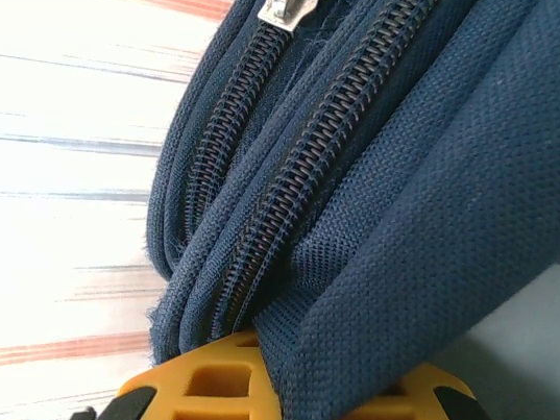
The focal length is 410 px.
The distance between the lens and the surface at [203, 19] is 61.4 centimeters.
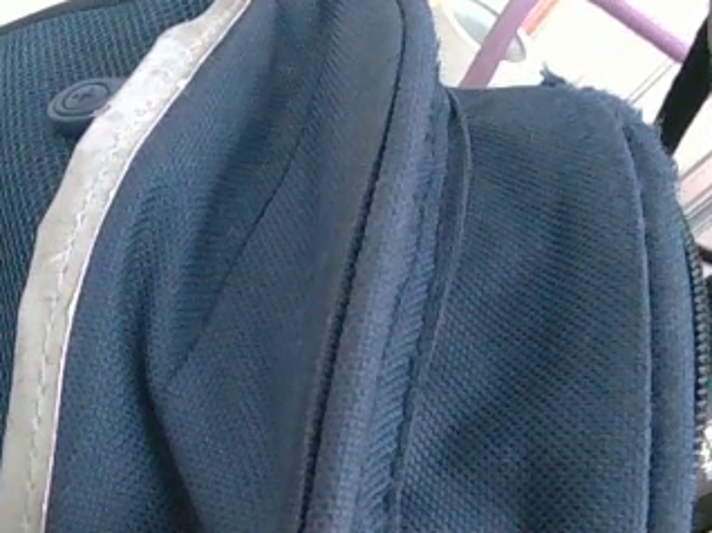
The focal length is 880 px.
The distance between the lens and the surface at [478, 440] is 10.6 centimeters.
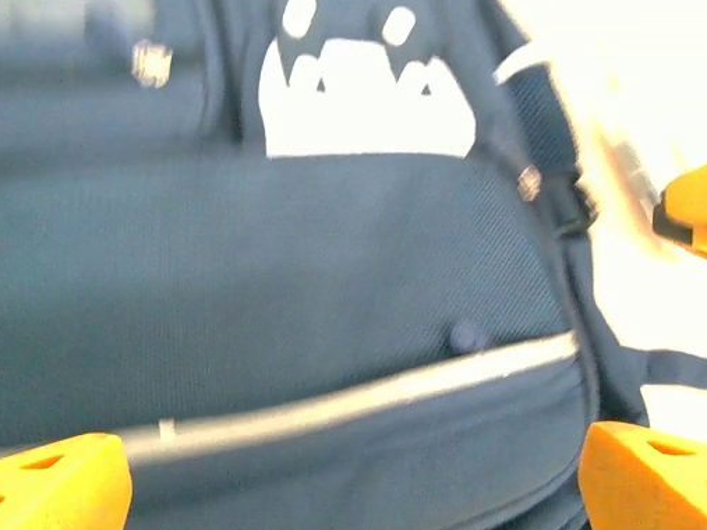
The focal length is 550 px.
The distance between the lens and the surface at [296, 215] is 22.1 centimeters.
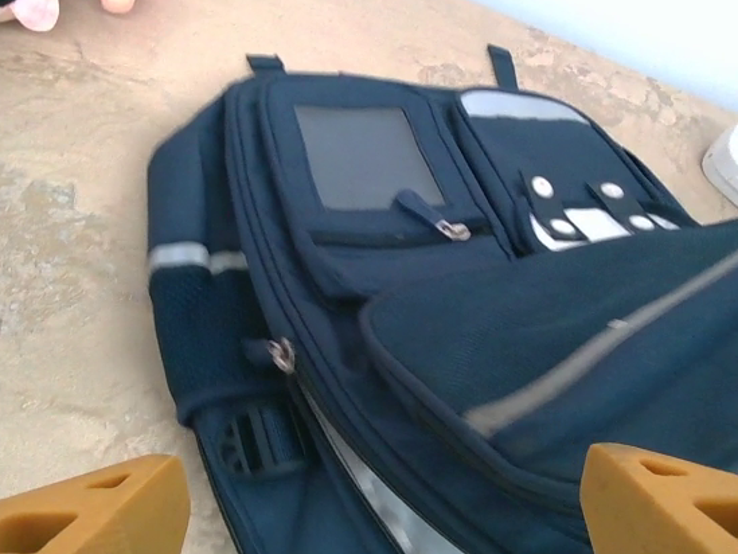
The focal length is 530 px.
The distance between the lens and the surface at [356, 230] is 27.1 centimeters.
